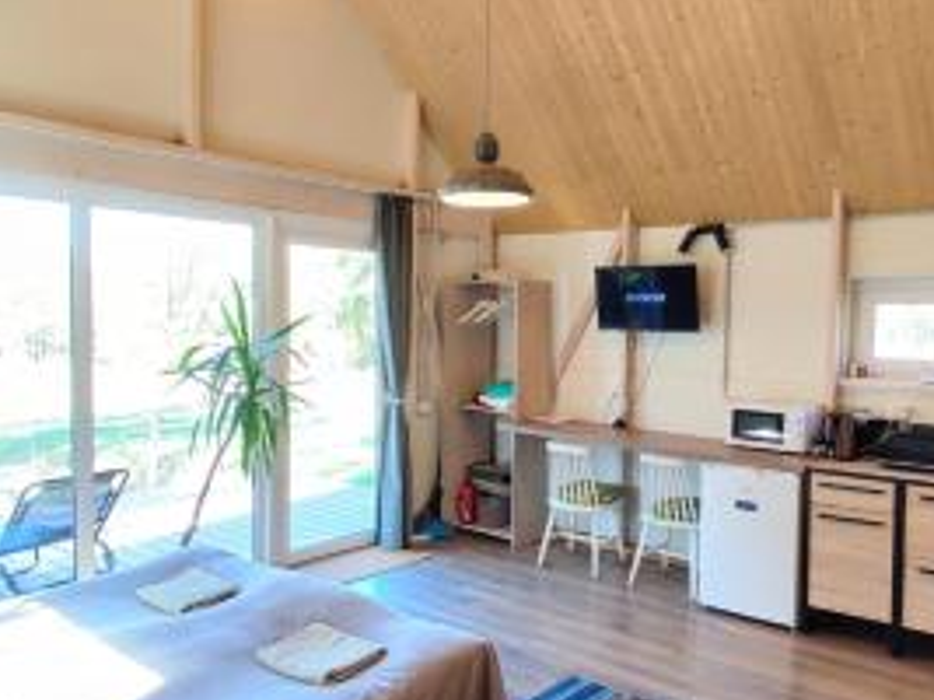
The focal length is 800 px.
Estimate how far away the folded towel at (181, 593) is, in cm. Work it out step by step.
Edges: (146, 605), (227, 578)
Real size ≈ 31.6 cm
Apparent size = √((227 − 146)² + (605 − 578)²) = 85 px
Depth = focal length × real size ÷ apparent size = 800 × 31.6 ÷ 85 = 297.4 cm
